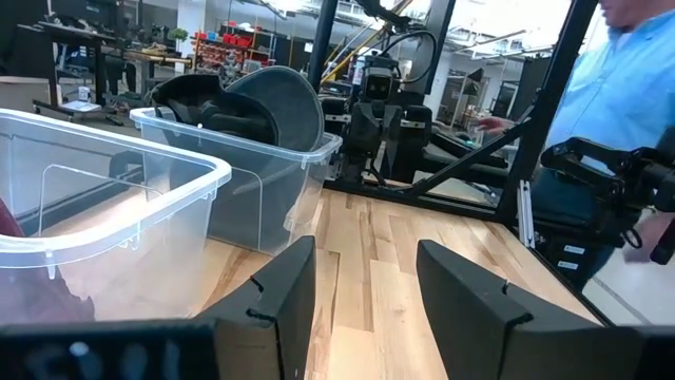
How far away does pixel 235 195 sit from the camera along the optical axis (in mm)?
419

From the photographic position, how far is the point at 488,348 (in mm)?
67

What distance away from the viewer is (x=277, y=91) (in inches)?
17.95

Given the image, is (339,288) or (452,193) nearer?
(339,288)

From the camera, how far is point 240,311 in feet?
0.202

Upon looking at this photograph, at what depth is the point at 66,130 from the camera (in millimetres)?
312

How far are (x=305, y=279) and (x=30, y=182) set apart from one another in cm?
38.6

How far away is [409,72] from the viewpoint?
951 mm

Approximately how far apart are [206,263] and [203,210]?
13.2cm

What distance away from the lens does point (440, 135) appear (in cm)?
103.2

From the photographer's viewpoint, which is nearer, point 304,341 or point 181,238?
point 304,341

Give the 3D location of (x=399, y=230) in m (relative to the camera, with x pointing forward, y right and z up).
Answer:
(0.587, 0.101, -0.064)

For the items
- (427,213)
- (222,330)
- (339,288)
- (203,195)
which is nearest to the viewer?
(222,330)

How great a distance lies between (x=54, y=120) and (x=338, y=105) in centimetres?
37.7

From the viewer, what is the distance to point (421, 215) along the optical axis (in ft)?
2.213

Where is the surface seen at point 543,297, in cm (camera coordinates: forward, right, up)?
(48.1, 28.9, -14.7)

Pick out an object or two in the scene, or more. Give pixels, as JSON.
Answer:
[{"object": "blue shirt", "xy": [633, 86]}]

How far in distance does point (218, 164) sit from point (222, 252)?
0.530ft
